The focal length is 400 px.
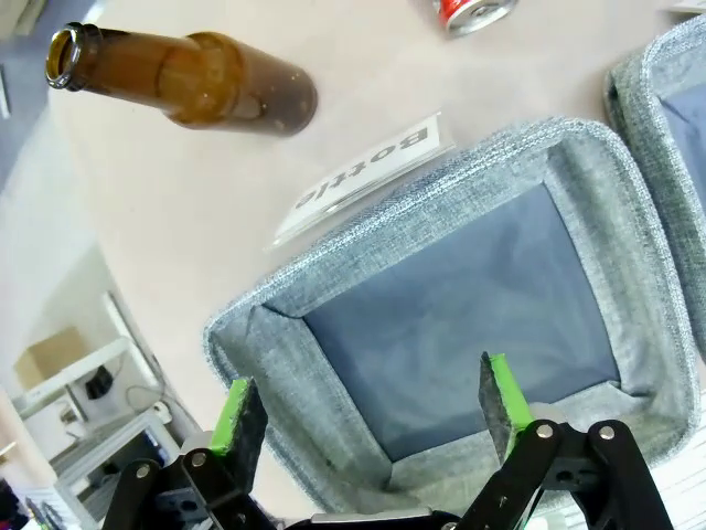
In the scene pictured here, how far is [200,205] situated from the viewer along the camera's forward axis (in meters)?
0.321

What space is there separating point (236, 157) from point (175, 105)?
13.4 centimetres

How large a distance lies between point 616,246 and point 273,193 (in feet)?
0.799

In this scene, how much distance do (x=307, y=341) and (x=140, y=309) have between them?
19.7cm

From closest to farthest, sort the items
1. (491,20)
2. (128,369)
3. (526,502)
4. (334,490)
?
(526,502) < (491,20) < (334,490) < (128,369)

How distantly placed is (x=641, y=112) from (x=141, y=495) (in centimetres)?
24.7

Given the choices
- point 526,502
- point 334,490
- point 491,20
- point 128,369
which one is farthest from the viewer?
point 128,369

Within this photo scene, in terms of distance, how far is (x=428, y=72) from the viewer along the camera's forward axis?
24.3 cm

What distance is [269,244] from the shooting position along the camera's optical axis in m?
0.308

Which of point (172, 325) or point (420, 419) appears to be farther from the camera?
point (172, 325)

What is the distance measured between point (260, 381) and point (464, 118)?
9.51 inches

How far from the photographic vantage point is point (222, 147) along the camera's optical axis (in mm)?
301

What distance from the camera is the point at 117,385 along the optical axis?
5.381 feet

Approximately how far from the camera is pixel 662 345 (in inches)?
7.51

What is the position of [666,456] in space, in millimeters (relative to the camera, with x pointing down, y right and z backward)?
(119, 200, -180)

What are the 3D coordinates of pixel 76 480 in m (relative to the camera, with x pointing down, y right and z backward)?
(0.761, -1.011, -1.055)

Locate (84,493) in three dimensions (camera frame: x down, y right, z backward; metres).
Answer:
(0.884, -1.080, -1.155)

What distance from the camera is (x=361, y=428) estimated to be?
325mm

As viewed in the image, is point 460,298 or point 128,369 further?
point 128,369

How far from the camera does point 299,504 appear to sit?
15.25 inches

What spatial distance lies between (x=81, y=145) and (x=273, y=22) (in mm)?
257

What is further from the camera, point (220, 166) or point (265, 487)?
point (265, 487)

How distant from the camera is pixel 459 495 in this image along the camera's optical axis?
0.925ft
